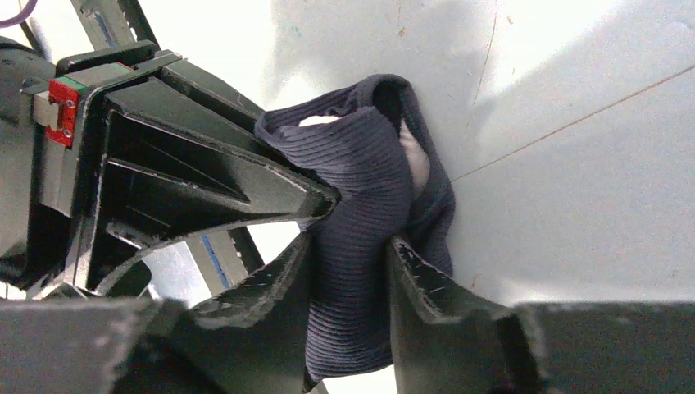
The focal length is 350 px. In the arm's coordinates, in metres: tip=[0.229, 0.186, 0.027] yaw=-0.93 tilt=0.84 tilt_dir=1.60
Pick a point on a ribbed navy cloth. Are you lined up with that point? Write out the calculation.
Ribbed navy cloth: at (348, 148)
Going straight down, the gripper lands at: (380, 221)
Offset right in the image ≈ 0.009 m (as if seen from straight overhead; perspective puts the point's pixel left of the landing spot)
Offset up in the image ≈ 0.044 m
Image right, in the arm's axes = (cos(yaw), sin(yaw)) = (cos(-0.93), sin(-0.93)) = (0.598, -0.802)
Image up, in the arm's axes = (-sin(yaw), cos(yaw)) = (0.802, 0.598)
Move = offset right × image right + offset up × image up = 0.009 × (0.598, -0.802) + 0.044 × (0.802, 0.598) = (0.041, 0.019) m
Target = tip + move = (0.229, 0.186) + (0.041, 0.019) = (0.270, 0.205) m
Distance to move = √(0.041² + 0.019²) = 0.045 m
Lined up (within 0.02 m)? 0.045 ≥ 0.02, so no
